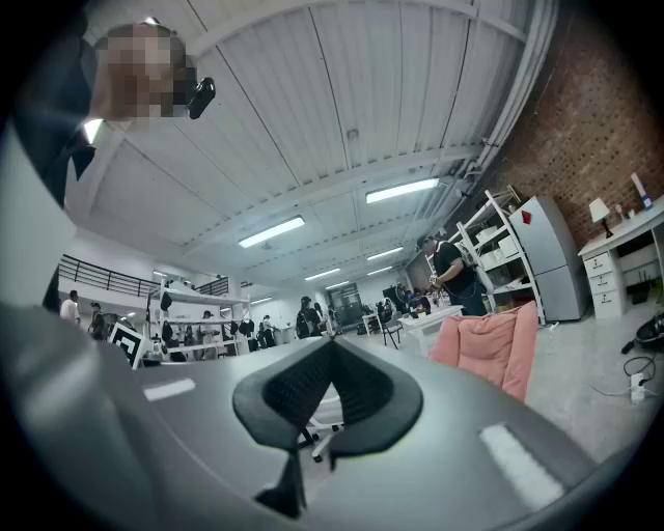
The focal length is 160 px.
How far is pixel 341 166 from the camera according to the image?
6.345 ft

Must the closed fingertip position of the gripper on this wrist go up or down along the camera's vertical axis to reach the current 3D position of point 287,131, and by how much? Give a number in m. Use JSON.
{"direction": "up", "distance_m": 1.371}

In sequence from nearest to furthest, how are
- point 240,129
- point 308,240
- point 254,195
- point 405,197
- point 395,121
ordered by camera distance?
point 240,129 < point 395,121 < point 254,195 < point 405,197 < point 308,240

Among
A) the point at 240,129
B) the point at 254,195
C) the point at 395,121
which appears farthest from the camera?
the point at 254,195

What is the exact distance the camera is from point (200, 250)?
2.48 m

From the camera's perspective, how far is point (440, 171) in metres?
2.29

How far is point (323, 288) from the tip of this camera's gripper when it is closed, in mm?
4596

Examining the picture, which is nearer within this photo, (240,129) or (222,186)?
(240,129)

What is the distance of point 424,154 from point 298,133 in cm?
181.8

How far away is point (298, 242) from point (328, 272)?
1539 millimetres

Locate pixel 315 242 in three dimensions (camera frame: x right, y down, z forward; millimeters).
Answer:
(-491, -372, 3613)

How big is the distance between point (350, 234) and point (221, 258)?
3.02 meters

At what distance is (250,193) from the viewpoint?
1.89 metres

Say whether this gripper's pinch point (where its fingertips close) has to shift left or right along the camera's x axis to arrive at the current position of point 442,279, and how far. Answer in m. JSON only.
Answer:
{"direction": "right", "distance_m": 1.150}

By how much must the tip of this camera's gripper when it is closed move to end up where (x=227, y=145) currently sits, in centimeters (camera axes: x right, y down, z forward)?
(-113.1, -122.6, 109.9)

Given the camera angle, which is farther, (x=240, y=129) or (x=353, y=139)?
(x=353, y=139)

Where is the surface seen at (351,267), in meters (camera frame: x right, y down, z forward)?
(0.432, 0.274, 4.599)

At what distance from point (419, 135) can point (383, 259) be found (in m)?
3.50

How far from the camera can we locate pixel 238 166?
147.1 centimetres

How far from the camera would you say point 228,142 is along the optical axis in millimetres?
1181

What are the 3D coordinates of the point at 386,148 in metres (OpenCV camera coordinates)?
(0.672, -1.479, 1.794)

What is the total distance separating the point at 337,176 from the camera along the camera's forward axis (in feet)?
6.62

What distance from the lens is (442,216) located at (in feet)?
10.98

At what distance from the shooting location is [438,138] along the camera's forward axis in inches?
66.02

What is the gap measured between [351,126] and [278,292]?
4.50m

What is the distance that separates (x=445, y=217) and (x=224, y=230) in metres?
4.74

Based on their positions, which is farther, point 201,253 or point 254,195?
point 201,253
